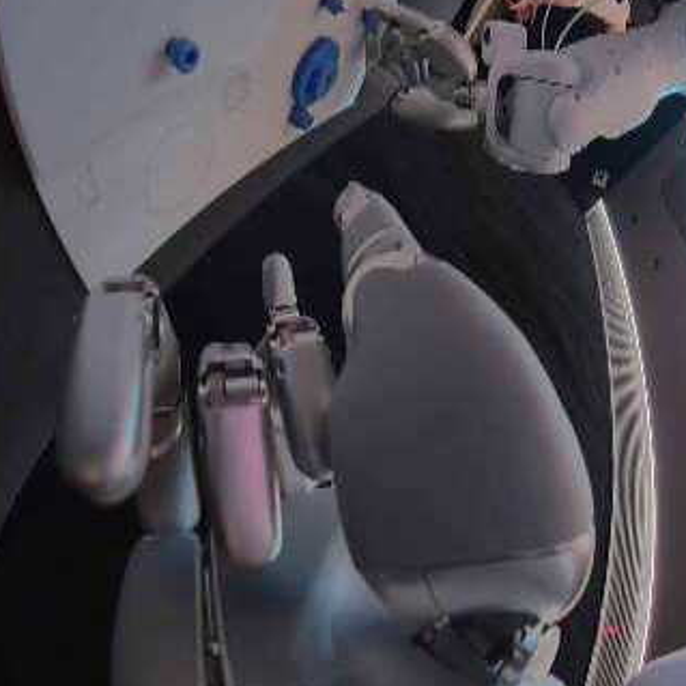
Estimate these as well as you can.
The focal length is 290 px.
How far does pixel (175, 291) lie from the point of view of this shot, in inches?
11.1 inches
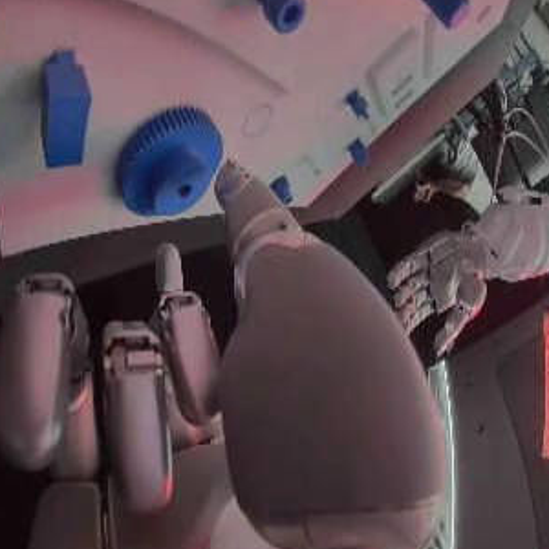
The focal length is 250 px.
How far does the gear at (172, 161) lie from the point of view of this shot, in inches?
4.2 inches
